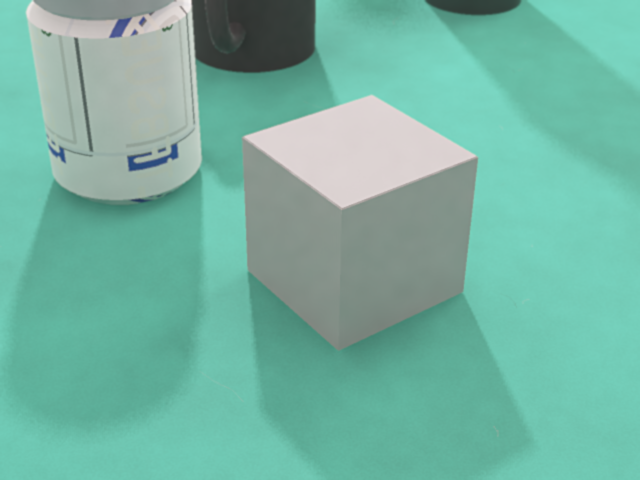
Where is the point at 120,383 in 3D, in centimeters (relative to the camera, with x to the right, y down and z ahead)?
(-6.4, 4.6, 31.9)

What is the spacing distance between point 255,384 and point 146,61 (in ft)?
0.43

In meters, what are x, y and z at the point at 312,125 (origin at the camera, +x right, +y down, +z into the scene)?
(-0.003, -0.040, 0.346)

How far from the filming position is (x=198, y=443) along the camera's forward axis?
0.30 meters

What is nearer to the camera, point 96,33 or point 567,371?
point 567,371

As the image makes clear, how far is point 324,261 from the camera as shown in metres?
0.32

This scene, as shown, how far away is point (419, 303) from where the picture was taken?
0.35m

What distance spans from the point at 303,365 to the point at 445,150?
85 mm

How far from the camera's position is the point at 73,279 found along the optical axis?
365mm

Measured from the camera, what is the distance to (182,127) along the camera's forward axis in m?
0.40

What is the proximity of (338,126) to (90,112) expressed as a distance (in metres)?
0.10

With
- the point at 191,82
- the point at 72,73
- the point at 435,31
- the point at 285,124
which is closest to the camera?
the point at 285,124

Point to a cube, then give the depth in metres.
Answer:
[357, 217], 0.308 metres

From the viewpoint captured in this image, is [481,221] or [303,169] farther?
[481,221]

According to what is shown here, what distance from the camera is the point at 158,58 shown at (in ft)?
1.23

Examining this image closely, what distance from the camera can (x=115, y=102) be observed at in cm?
37.6

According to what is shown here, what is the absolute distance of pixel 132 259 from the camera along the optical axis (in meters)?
0.38

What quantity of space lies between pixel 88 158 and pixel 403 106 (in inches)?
6.45
